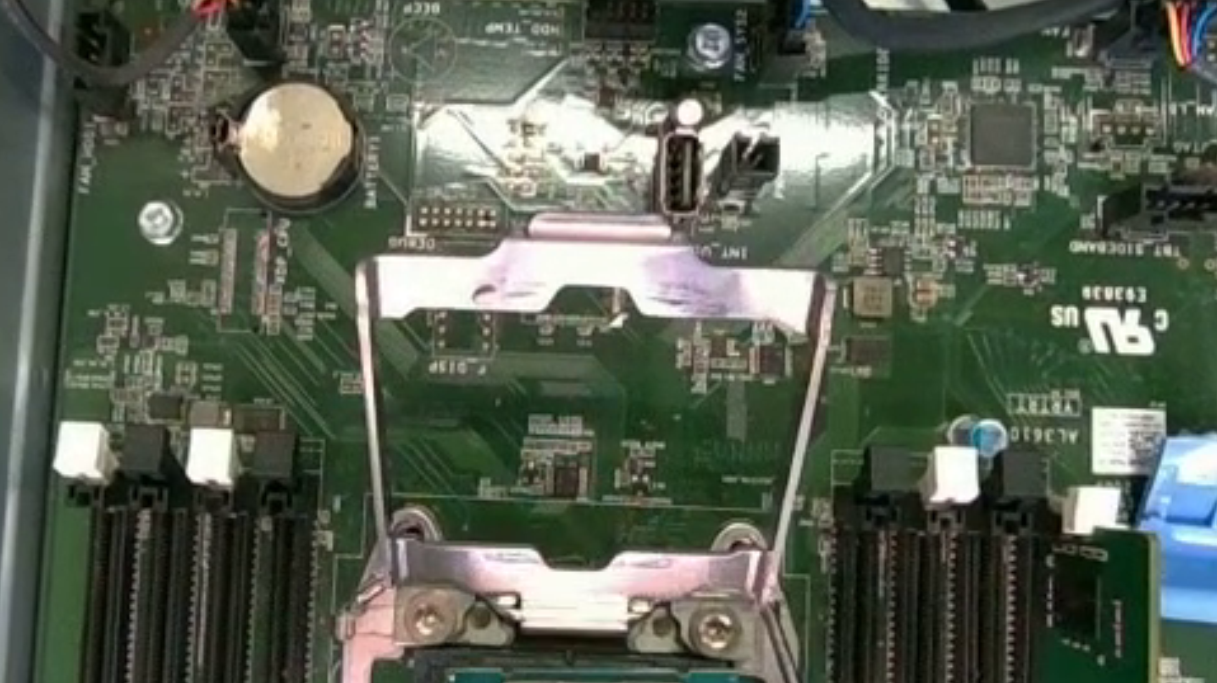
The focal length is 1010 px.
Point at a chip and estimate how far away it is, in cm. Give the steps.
Location: (1002, 125)
Edge pixels: (969, 137), (1035, 137)
Span in the image = 1035 - 969 = 66 px
Real span ~ 1.2 cm
Distance = focal length * real span / span in the image = 1010 * 1.2 / 66 = 18.4 cm
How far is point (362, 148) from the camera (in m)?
0.175
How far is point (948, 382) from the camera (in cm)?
17.2
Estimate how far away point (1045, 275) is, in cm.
17.4
